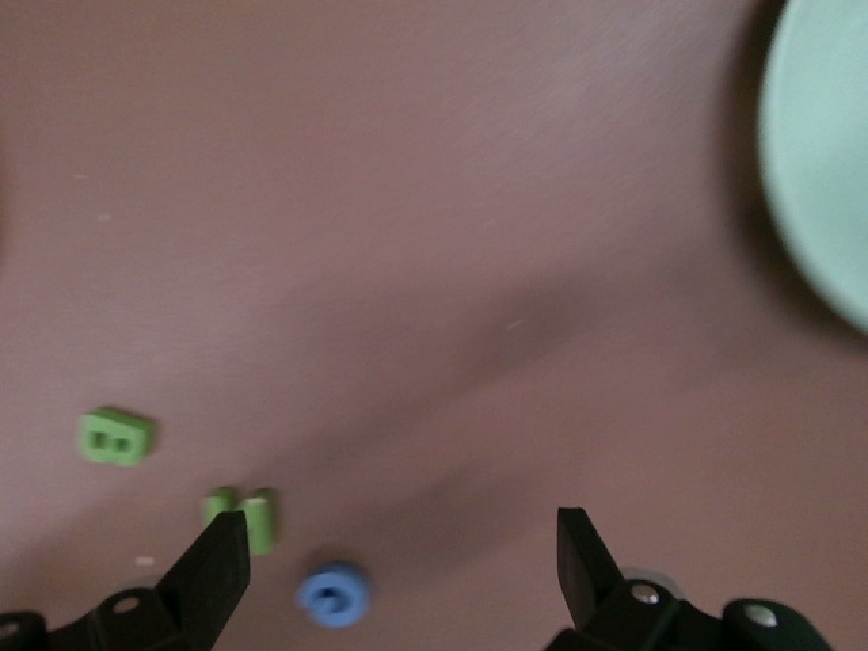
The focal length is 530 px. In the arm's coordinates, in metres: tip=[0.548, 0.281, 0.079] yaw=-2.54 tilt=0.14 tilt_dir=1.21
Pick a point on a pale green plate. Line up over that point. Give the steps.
Pale green plate: at (830, 163)
Spot straight below the gripper: (432, 421)
Offset right in the picture ≈ 0.159 m
Offset up in the picture ≈ 0.112 m
Picture right, in the arm's axes = (cos(yaw), sin(yaw)) = (cos(-2.54), sin(-2.54)) = (-0.824, -0.566)
Picture up, in the arm's axes = (-sin(yaw), cos(yaw)) = (0.566, -0.824)
Move = offset right × picture right + offset up × picture up = 0.159 × (-0.824, -0.566) + 0.112 × (0.566, -0.824) = (-0.068, -0.182) m
Goal = tip + move = (0.548, 0.281) + (-0.068, -0.182) = (0.480, 0.099) m
Length of the move = √((-0.068)² + (-0.182)²) = 0.194 m
Lined up before moving (within 0.02 m)? 0.194 ≥ 0.02, so no
